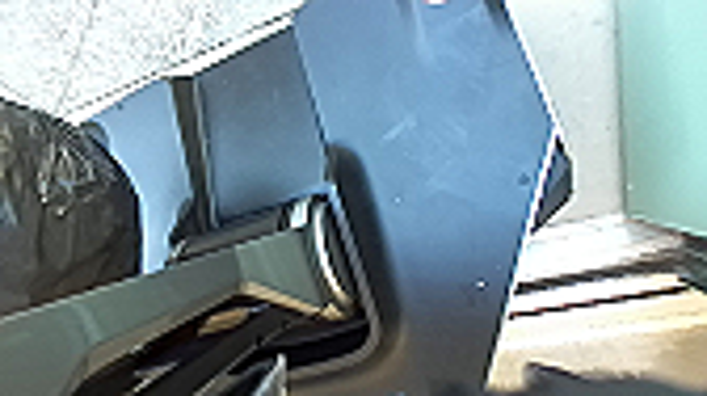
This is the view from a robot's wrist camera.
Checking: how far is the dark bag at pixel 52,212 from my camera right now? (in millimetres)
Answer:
Looks like 279mm.
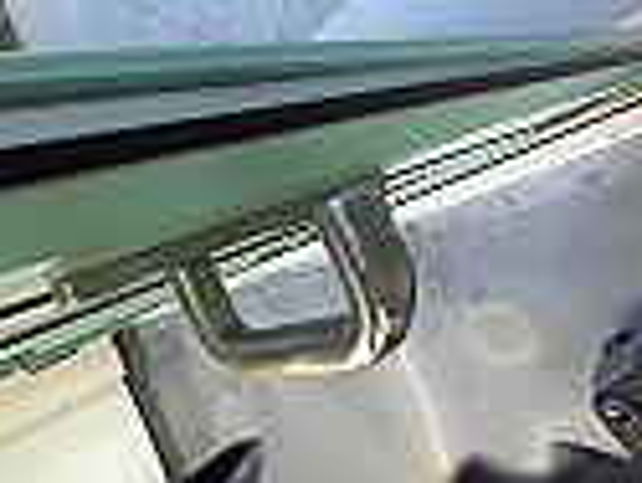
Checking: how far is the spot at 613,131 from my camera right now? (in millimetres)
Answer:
Looks like 967mm.
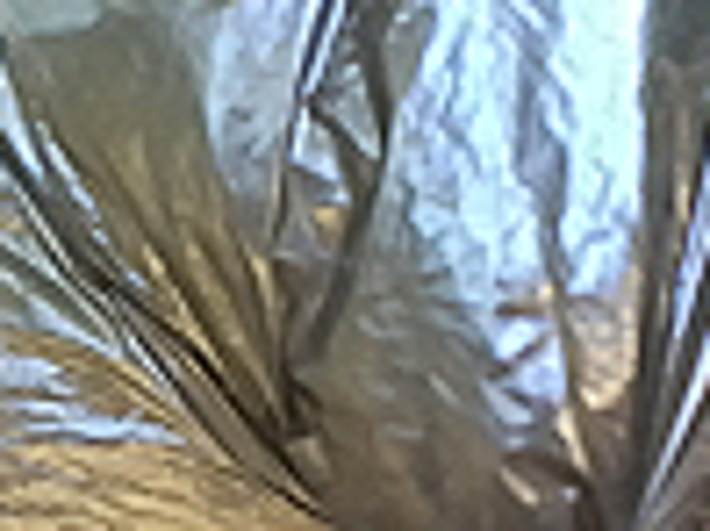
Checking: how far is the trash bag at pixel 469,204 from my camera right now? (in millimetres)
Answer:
Looks like 121mm.
